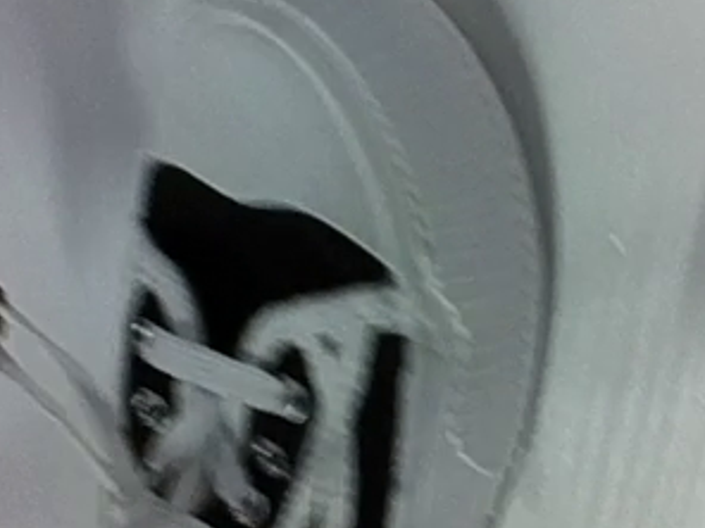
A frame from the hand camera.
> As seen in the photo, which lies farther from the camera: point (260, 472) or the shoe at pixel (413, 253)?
point (260, 472)
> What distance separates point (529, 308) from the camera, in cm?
14.9 cm
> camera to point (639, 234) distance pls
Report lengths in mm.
144 mm
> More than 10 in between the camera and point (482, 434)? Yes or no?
no
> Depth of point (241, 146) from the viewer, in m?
0.156 m
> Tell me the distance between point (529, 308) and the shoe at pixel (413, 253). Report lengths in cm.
2.7 cm
